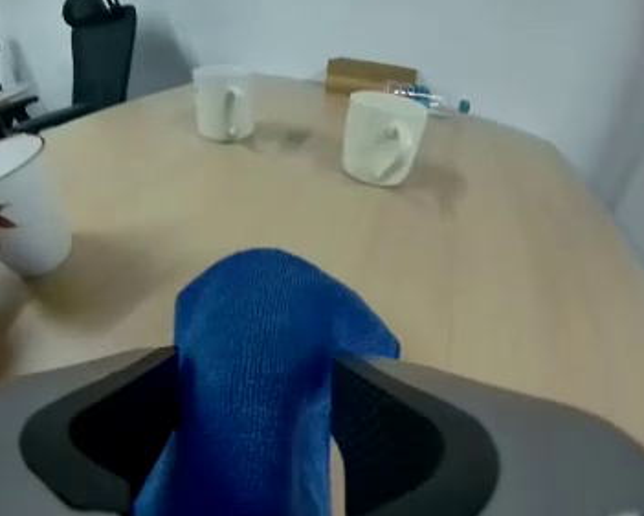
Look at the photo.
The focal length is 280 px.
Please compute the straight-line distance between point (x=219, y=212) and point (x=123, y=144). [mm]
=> ~248 mm
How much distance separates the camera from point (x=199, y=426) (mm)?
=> ~75 mm
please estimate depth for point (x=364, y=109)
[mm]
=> ~264 mm
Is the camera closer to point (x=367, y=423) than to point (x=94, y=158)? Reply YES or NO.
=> YES
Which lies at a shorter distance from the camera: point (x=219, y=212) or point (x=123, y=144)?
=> Point (x=219, y=212)
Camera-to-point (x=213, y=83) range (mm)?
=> ~290 mm
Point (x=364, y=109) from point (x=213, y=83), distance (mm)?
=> ~195 mm
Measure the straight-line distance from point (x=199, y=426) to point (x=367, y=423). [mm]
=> ~50 mm
